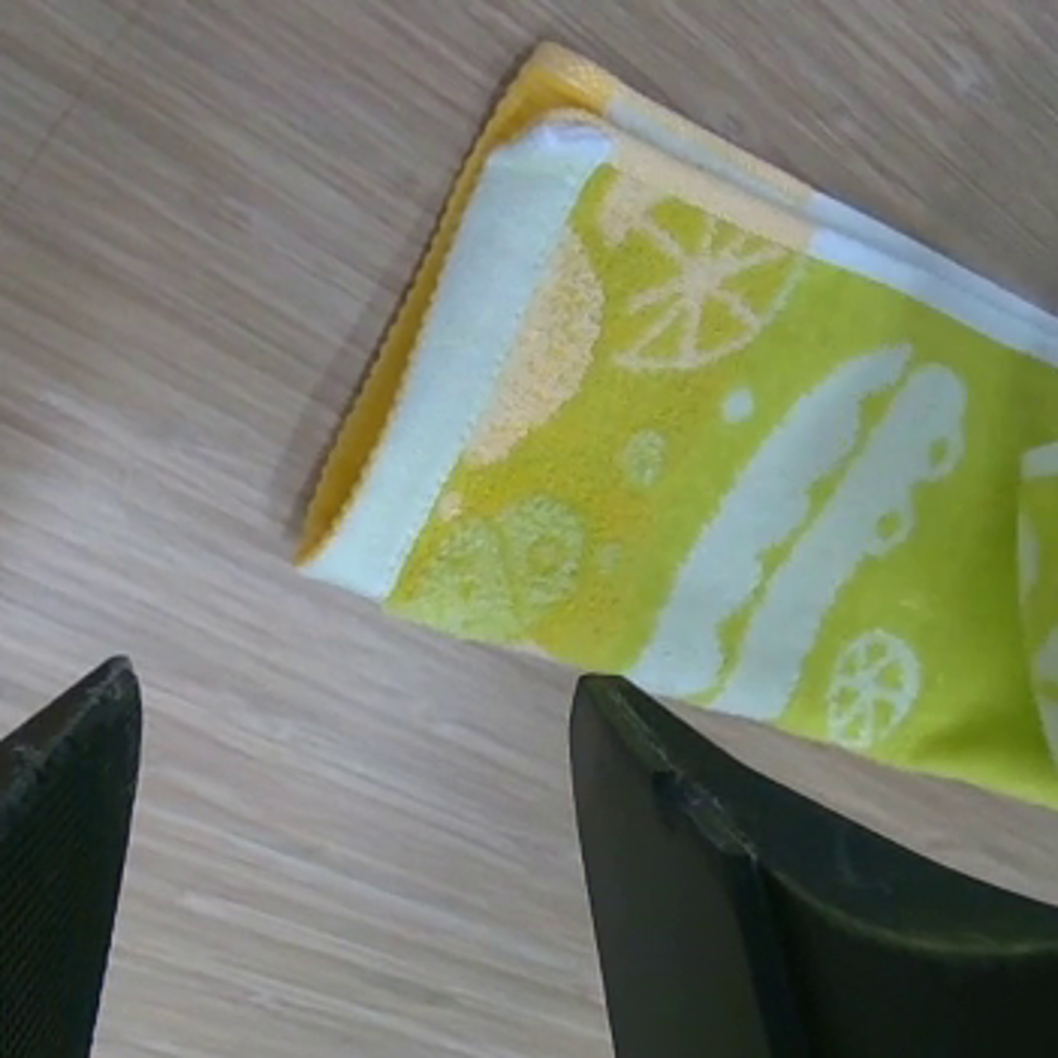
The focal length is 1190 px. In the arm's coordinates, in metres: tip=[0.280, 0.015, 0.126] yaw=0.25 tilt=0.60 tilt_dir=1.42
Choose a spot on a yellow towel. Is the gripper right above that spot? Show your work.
Yellow towel: pixel (685, 435)
Going straight down, the gripper lands at: (230, 464)
Error right in the image ≈ 0.101 m
Error up in the image ≈ 0.004 m
Image right, in the arm's axes = (cos(yaw), sin(yaw)) = (cos(0.25), sin(0.25)) = (0.969, 0.247)
Image up, in the arm's axes = (-sin(yaw), cos(yaw)) = (-0.247, 0.969)
Move = error right × image right + error up × image up = 0.101 × (0.969, 0.247) + 0.004 × (-0.247, 0.969) = (0.097, 0.029) m
New position = tip + move = (0.280, 0.015) + (0.097, 0.029) = (0.377, 0.044) m
Length of the move = √(0.097² + 0.029²) = 0.101 m
Lined up (within 0.02 m)? 0.101 ≥ 0.02, so no
